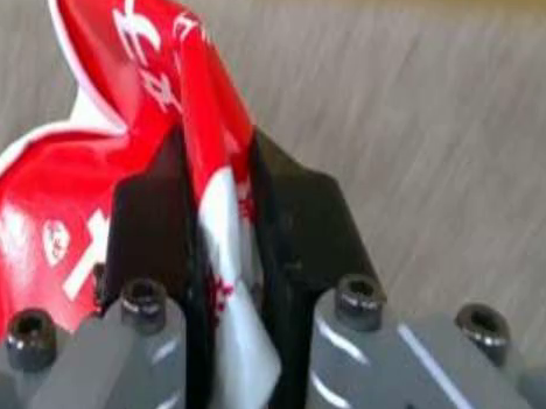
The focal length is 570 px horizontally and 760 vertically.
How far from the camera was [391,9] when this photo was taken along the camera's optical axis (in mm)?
341

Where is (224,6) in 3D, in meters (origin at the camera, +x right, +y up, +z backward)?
(-0.030, 0.091, -0.344)

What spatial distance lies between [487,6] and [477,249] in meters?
0.111

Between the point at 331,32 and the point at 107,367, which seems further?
the point at 331,32

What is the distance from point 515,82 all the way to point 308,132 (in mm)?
110

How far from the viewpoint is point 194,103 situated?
5.00 inches

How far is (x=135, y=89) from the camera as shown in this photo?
0.500 feet

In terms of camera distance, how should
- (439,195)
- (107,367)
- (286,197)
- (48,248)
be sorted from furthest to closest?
(439,195)
(48,248)
(286,197)
(107,367)

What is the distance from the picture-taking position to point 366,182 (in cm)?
29.5

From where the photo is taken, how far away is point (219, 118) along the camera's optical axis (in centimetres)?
12.9

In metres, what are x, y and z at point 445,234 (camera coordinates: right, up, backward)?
(0.078, -0.010, -0.284)

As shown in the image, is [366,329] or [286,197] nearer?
[366,329]

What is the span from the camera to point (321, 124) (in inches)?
12.18

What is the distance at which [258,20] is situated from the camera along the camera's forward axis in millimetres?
340

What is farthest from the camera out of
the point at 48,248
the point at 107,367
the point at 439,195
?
the point at 439,195

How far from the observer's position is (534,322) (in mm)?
268

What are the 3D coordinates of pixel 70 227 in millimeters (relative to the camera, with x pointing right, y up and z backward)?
(-54, -5, -144)

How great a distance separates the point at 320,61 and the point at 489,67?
8.8cm

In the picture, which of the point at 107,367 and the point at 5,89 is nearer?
the point at 107,367

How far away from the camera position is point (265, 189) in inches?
4.85

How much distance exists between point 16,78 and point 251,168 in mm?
246

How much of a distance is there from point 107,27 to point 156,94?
20 mm

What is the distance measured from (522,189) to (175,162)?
22.0cm
